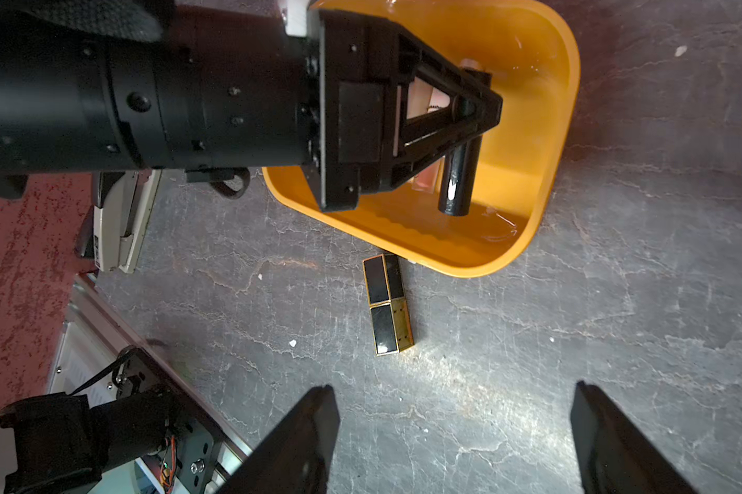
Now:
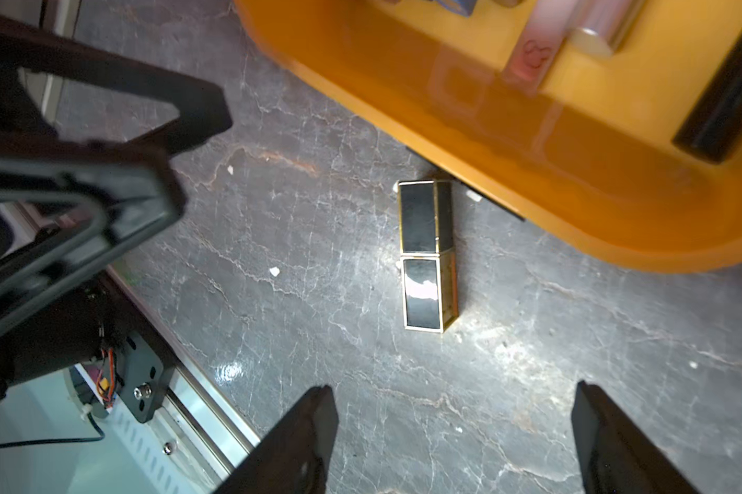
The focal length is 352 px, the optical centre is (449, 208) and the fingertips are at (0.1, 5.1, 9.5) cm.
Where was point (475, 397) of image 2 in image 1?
[432, 401]
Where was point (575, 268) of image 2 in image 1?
[475, 293]
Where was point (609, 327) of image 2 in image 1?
[502, 327]
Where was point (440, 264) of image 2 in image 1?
[393, 307]
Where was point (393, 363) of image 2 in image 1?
[377, 391]
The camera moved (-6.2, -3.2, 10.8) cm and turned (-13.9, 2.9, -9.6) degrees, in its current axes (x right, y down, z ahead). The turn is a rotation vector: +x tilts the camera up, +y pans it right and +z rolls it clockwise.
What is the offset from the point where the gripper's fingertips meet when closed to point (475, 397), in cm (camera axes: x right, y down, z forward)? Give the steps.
Match in image 1: (432, 401)
Lens distortion: small
With the camera's turn undone = (432, 401) rotated by (13.9, -2.9, 9.6) degrees = (394, 296)
Shift in y = 296 - 397 = -101 px
Pixels from centre = 296 - 208 = 88 px
Depth = (focal length · move down - pixels from centre · move ahead) / shift = (352 · (-3.2) - 88 · 10.8) / (-101) = (-1126.4 - 950.4) / (-101) = -2076.8 / (-101) = 20.6 cm
Right of the camera ≈ 1.5 cm
Down from the camera ≈ 10.3 cm
Offset = (right, down, depth) - fingertips = (1.5, 10.3, 20.6) - (0.1, 5.1, 9.5) = (1.4, 5.2, 11.1) cm
Between the fingers? no
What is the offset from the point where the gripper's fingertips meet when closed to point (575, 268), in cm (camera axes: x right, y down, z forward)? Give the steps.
Match in image 1: (475, 293)
Lens distortion: small
With the camera's turn undone = (475, 293) rotated by (13.9, -2.9, 9.6) degrees = (450, 208)
Shift in x = 450 - 575 = -125 px
Pixels from centre = 450 - 449 = 1 px
Depth = (focal length · move right - pixels from centre · move ahead) / shift = (352 · (-6.2) - 1 · 10.8) / (-125) = (-2182.4 - 10.8) / (-125) = -2193.2 / (-125) = 17.5 cm
Right of the camera ≈ 6.2 cm
Down from the camera ≈ 2.8 cm
Offset = (right, down, depth) - fingertips = (6.2, 2.8, 17.5) - (0.1, 5.1, 9.5) = (6.1, -2.3, 8.0) cm
Between the fingers? no
